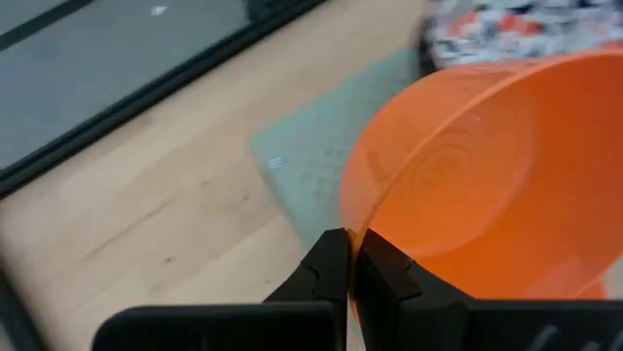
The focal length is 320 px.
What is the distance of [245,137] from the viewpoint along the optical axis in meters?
0.40

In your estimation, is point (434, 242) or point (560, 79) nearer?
point (560, 79)

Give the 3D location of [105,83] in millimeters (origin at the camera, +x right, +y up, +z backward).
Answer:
(-272, 124, -407)

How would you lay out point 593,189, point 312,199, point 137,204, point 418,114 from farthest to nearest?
point 137,204 > point 312,199 > point 593,189 > point 418,114

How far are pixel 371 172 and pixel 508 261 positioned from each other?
9.1 cm

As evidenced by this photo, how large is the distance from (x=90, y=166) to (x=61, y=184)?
3.8 cm

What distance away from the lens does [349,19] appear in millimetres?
443

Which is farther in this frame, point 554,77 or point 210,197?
point 210,197

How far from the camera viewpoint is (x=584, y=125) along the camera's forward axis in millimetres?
115

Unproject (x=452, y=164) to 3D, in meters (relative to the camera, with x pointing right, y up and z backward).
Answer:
(0.058, 0.006, -0.133)

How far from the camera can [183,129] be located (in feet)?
1.30

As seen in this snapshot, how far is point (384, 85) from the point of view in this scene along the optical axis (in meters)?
0.25

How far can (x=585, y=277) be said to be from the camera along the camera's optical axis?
0.402ft

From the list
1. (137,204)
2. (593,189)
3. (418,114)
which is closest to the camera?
(418,114)

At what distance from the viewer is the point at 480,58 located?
20.5 centimetres

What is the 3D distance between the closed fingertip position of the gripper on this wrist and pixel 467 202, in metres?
0.07

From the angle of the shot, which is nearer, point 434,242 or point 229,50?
point 434,242

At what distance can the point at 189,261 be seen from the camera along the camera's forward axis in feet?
1.20

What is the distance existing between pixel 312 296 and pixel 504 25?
23.1cm

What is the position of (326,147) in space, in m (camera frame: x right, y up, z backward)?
(0.009, 0.024, -0.239)

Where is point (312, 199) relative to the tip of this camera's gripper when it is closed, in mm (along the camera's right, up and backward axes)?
(-11, 4, -121)

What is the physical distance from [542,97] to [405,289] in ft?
0.32

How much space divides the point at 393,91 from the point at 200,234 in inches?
10.58

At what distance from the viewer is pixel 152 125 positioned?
394 millimetres

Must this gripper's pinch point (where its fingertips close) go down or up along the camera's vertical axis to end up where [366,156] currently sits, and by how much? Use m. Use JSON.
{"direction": "up", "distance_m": 0.026}

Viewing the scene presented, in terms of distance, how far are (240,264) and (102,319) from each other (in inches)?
6.48

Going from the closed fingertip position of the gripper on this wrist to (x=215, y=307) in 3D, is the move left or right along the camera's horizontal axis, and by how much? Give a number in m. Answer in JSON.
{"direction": "left", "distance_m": 0.021}
